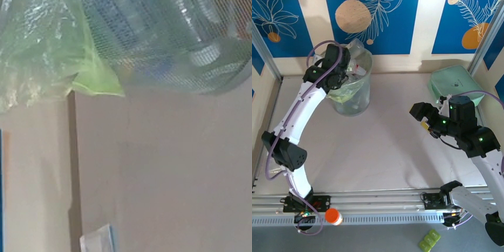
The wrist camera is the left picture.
Question: What distance is point (x=234, y=190) from the camera at? Tell me briefly.
Answer: Somewhere near 51.3 cm.

Question: What's the front-to-back distance from point (x=8, y=52) to point (x=117, y=195), relative to the camera? Answer in a sentence.
Answer: Depth difference is 37.1 cm.

Question: Who's closer to the camera, point (x=71, y=63) or point (x=146, y=187)? Answer in a sentence.
Answer: Pretty sure it's point (x=71, y=63).

Question: Which sits in front relative to the camera, point (x=172, y=189) or point (x=64, y=244)? Tell me briefly.
Answer: Going with point (x=172, y=189).

